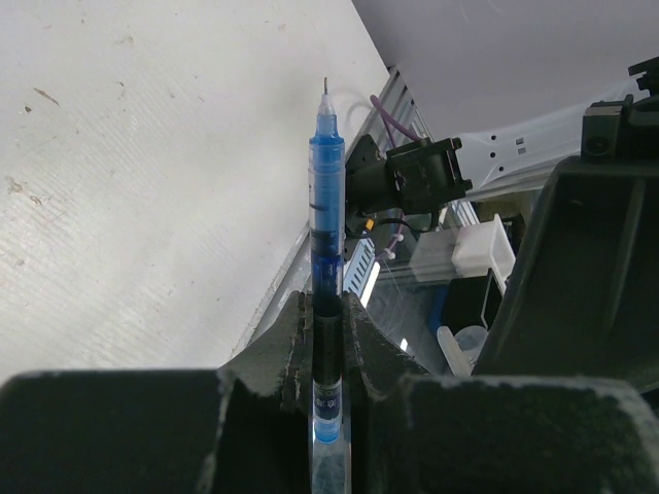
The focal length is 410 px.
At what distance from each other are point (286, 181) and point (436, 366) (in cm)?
42.4

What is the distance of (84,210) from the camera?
0.278m

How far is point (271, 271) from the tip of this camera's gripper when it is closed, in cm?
26.3

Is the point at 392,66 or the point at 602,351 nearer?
the point at 602,351

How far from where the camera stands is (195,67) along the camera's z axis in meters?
0.367

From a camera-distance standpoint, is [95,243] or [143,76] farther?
[143,76]

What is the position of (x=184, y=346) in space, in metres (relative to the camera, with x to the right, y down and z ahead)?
(-0.116, 0.076, 0.321)

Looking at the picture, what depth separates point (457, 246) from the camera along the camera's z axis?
0.785 meters

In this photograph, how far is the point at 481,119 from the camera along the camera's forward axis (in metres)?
0.731

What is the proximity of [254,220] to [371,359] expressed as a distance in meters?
0.330

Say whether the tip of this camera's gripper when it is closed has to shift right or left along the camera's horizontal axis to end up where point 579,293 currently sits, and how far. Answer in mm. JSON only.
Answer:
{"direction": "right", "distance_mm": 65}

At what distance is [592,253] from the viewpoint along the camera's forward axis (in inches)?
4.39

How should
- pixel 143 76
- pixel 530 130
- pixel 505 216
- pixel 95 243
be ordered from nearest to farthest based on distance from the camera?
pixel 95 243 → pixel 143 76 → pixel 530 130 → pixel 505 216

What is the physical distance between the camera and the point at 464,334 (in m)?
0.642

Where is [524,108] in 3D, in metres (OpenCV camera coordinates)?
(0.335, -0.245, 0.689)

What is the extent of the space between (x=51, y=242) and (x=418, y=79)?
64.2 centimetres

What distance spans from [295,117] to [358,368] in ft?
1.415

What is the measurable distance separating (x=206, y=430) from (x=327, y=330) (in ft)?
0.304

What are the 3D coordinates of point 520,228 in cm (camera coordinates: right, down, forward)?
(89.5, -10.4, 188.7)

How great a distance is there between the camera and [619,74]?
604 millimetres

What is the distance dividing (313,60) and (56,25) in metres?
0.303

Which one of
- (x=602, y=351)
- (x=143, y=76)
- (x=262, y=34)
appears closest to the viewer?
(x=602, y=351)

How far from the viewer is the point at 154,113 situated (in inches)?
12.97

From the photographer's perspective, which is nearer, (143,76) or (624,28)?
(143,76)

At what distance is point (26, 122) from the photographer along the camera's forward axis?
257mm

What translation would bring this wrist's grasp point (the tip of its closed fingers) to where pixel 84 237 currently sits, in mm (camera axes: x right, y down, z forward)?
(-169, -28, 126)

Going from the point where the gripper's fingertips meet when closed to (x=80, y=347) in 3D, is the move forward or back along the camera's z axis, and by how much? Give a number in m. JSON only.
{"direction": "forward", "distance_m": 0.114}
